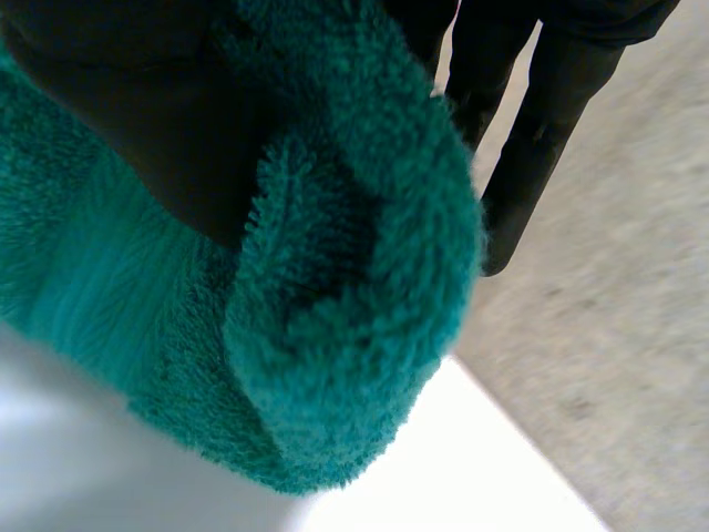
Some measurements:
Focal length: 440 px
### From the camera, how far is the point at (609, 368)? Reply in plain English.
Roughly 497 mm.

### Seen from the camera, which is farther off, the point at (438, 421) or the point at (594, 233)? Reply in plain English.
The more distant is the point at (594, 233).

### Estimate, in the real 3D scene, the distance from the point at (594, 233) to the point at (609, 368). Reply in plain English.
Just about 159 mm.

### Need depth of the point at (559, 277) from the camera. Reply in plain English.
Estimated at 535 mm.

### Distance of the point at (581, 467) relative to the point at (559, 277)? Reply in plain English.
I get 220 mm.

